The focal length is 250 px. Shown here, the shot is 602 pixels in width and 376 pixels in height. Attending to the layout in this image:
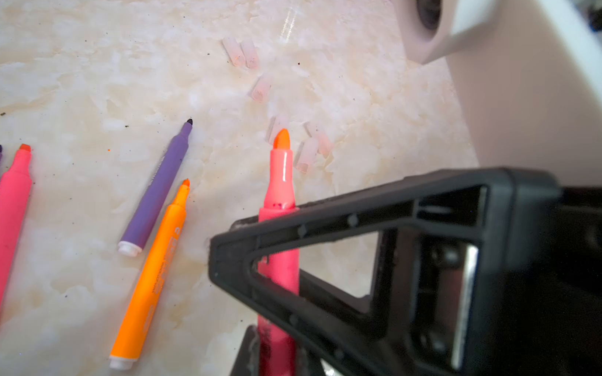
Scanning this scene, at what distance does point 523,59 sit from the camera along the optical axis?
0.237ft

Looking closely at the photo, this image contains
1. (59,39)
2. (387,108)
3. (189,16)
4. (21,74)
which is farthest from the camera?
(387,108)

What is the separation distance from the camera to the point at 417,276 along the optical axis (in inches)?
2.80

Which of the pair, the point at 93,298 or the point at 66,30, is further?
the point at 66,30

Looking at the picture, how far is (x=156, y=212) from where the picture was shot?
17.4cm

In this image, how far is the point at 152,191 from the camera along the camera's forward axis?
0.578 ft

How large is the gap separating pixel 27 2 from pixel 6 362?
301 millimetres

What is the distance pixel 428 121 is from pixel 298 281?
1.263ft

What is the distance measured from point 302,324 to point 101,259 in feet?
0.511

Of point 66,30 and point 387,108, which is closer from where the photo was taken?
point 66,30

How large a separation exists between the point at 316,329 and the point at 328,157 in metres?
0.222

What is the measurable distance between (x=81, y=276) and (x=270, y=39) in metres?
0.331

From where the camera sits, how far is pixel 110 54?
0.762 ft

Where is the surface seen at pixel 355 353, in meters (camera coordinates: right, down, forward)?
(0.015, 0.044, 0.070)

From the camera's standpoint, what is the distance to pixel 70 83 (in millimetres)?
201

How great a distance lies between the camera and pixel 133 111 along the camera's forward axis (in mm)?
213

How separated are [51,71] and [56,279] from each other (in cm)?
17.5

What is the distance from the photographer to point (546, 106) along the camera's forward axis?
0.233 ft

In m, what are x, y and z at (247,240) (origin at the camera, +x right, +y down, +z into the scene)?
(-0.019, 0.017, 0.081)

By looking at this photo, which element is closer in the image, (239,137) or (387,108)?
(239,137)

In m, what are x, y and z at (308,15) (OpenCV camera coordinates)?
(0.009, -0.260, 0.415)

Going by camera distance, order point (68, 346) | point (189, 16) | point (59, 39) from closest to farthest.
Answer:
point (68, 346) → point (59, 39) → point (189, 16)

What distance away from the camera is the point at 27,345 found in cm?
12.1
